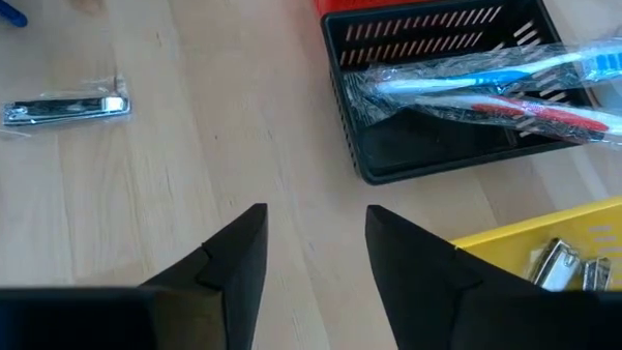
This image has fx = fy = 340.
> Horizontal and vertical move so the jaws point at the yellow basket located at (586, 226)? Give it in metres. No need to be exact. Digits only. Count right and up as positive.
0.19, -0.07
> Distance and direction, both horizontal and vertical, from the gripper's aim to the toothbrush located at (599, 59)? Give it in metres. No need to be exact. Digits only. Positive means right and up.
0.18, 0.04
> Is the target, the black basket located at (418, 144), left or right of where the fingers are?
right
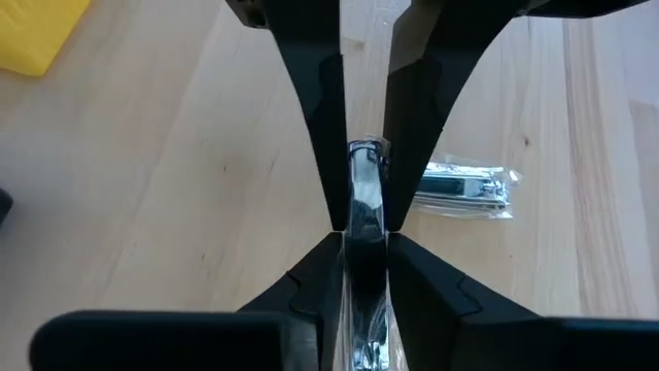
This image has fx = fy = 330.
> Horizontal and vertical move so the jaws point at the yellow basket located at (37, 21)? Give it in metres. No need to be exact. Digits only. Positive means right and up.
-0.15, 0.08
